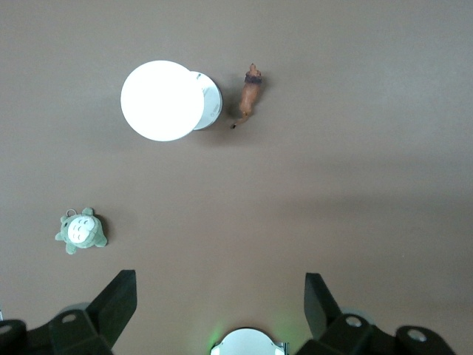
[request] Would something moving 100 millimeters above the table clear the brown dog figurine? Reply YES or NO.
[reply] YES
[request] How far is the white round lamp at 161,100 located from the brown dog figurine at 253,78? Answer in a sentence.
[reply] The straight-line distance between the white round lamp at 161,100 and the brown dog figurine at 253,78 is 211 millimeters.
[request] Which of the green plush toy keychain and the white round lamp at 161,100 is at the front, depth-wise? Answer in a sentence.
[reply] When the green plush toy keychain and the white round lamp at 161,100 are compared by distance to the camera, the closer is the white round lamp.
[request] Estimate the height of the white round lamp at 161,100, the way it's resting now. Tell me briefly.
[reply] The white round lamp at 161,100 stands 238 millimeters high.
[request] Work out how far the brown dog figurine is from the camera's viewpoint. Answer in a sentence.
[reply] The depth at the brown dog figurine is 541 millimeters.
